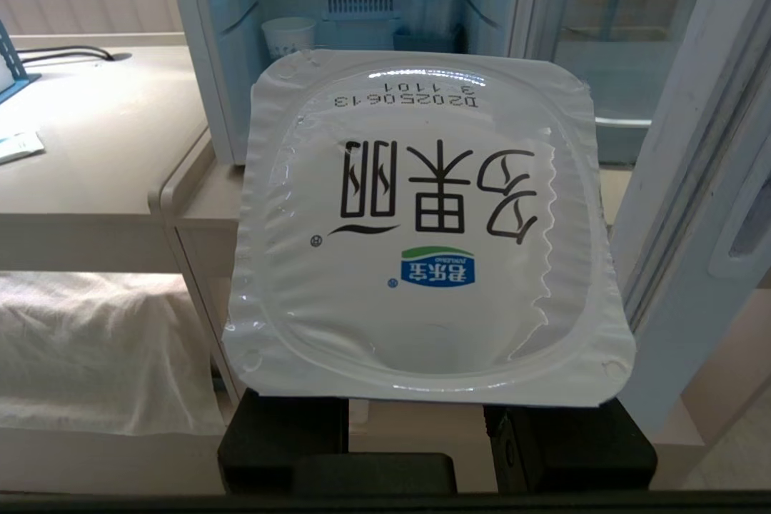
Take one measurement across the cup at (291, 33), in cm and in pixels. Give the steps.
Real size: about 6.6 cm
Endpoints: (266, 41), (314, 28)
Apparent size = sqrt((314 - 266)^2 + (41 - 28)^2) = 50 px
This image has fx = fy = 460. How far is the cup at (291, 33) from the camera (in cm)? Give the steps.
Distance = focal length * real size / apparent size = 460 * 6.6 / 50 = 60.7 cm
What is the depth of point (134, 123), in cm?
74.6
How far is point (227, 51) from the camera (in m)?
0.536
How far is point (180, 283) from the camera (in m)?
0.853
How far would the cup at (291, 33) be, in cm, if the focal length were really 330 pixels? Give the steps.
Distance = focal length * real size / apparent size = 330 * 6.6 / 50 = 43.6 cm
